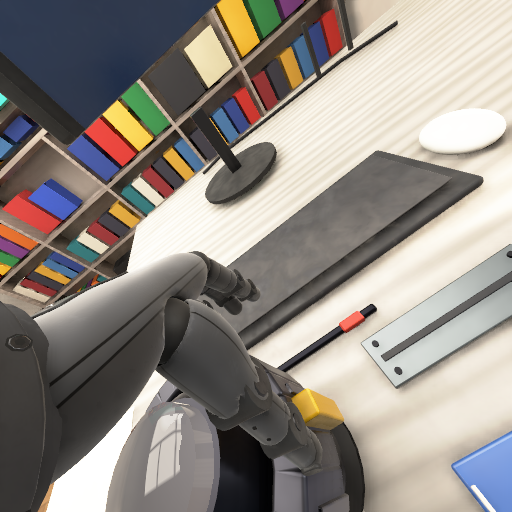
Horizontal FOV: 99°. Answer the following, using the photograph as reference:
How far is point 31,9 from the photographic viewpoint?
465 mm

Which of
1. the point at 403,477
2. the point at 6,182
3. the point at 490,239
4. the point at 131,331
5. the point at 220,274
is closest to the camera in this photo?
the point at 131,331

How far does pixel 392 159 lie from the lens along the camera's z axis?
0.442m

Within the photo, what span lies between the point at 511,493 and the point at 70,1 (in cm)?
101.1

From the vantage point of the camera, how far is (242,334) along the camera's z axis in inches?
15.43

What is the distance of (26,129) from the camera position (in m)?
1.563

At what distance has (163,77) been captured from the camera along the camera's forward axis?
5.355 feet

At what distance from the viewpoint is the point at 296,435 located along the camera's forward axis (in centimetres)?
10.1

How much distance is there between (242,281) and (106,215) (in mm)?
2354

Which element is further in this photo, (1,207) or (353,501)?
(1,207)

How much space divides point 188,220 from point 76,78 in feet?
1.595

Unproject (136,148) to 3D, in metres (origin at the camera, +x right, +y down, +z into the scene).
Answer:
(-1.002, -0.901, 1.817)

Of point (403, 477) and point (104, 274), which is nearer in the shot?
point (403, 477)

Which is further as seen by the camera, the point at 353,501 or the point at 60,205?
the point at 60,205

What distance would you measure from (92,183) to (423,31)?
8.074 ft

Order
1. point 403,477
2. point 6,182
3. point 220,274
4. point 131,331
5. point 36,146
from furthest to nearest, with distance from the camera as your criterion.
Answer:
point 6,182 → point 36,146 → point 403,477 → point 220,274 → point 131,331

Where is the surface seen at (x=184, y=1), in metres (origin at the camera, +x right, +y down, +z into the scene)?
(-0.174, -0.618, 0.527)

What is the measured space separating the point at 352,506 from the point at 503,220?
1.268ft

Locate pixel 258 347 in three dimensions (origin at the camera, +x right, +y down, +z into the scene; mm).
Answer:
(4, 160, 380)

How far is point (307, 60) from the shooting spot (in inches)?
72.95

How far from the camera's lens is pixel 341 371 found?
29.2 centimetres

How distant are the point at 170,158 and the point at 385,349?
2.147m

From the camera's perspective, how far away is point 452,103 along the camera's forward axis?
46.8cm
